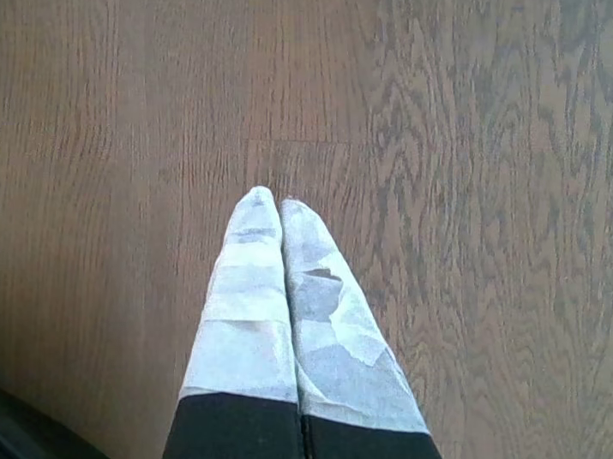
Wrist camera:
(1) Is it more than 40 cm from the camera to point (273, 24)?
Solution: yes
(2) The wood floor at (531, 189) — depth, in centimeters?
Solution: 59.2
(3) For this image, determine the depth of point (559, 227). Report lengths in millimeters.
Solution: 601
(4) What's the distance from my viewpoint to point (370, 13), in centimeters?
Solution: 55.2
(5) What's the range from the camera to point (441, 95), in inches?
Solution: 22.3
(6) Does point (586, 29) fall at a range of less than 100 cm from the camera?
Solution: yes
